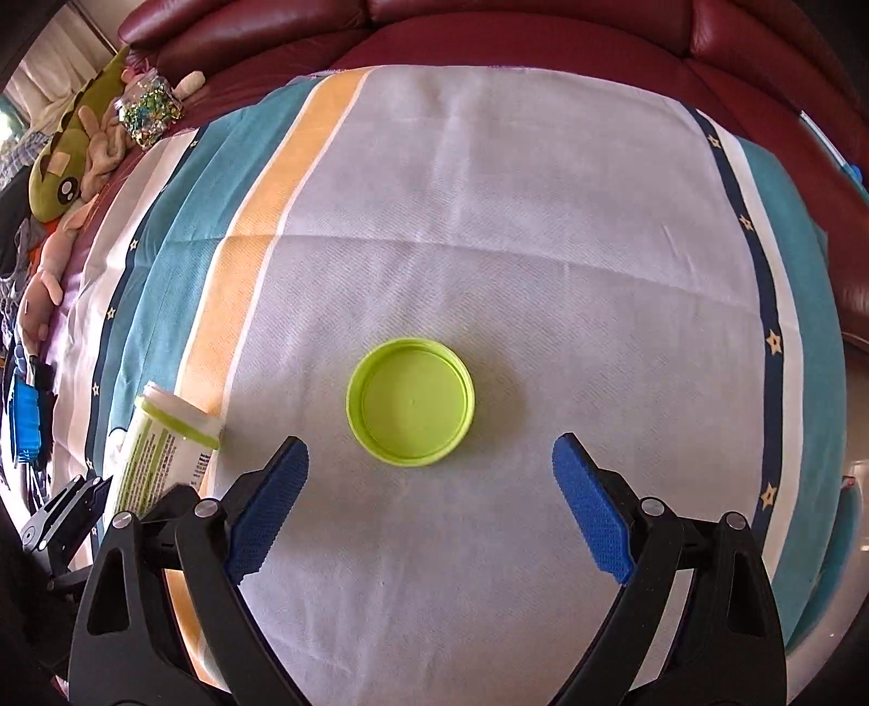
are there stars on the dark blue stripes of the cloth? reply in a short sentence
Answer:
yes, the dark blue stripes have stars on them.
Depth to the lid at pixel column 410, row 401, please. Give it in cm. Return JSON.
Answer:
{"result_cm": 15}
For my lab report, what is the width of the lid at pixel column 410, row 401 in cm? Return JSON.
Answer:
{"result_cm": 6}
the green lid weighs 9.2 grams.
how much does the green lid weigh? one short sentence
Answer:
the green lid weighs 9.2 grams.
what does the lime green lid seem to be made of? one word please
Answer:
plastic
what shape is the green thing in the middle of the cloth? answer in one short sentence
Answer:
it's round.
